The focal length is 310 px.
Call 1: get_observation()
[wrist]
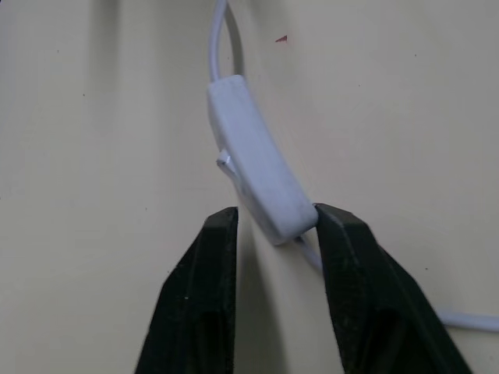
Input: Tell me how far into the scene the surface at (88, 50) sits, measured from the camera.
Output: Maybe 156 mm.
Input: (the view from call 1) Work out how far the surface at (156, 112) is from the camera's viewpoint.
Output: Around 138 mm.
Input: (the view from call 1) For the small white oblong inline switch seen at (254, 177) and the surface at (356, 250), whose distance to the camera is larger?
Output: The small white oblong inline switch seen at (254, 177) is more distant.
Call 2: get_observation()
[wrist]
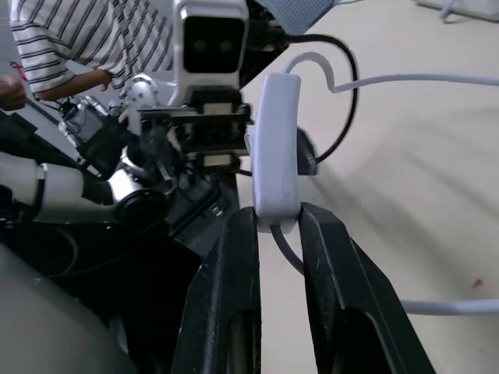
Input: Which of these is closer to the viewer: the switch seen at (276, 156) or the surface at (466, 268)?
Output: Looks like the switch seen at (276, 156).
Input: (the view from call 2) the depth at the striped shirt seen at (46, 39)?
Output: 1016 mm.
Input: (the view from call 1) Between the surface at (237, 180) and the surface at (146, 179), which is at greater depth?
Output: The surface at (146, 179) is the farther one.
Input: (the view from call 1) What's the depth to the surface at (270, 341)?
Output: About 97 mm from the camera.
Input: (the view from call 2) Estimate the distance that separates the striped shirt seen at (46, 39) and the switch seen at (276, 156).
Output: I'd say 1237 mm.
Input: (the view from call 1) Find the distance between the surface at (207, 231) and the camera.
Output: About 78 mm.
